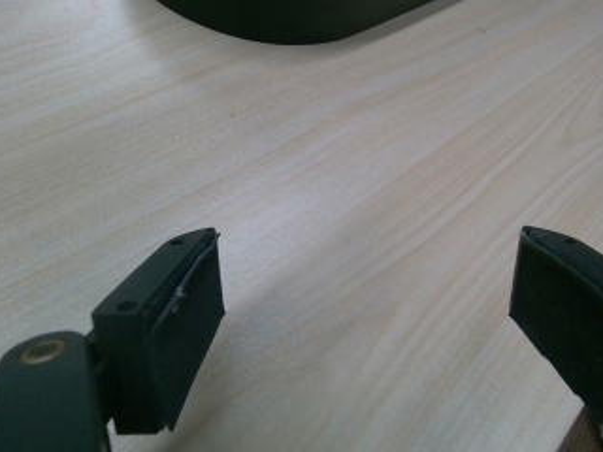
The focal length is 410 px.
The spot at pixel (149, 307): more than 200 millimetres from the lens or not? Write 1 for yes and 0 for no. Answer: 0
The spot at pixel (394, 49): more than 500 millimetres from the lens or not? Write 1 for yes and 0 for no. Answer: 0
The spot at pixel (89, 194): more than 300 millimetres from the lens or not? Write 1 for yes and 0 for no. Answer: 0
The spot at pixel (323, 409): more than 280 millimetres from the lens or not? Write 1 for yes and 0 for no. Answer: 0
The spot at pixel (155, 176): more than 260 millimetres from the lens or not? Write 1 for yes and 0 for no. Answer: 0
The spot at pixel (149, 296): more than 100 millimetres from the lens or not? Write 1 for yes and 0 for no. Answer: 0
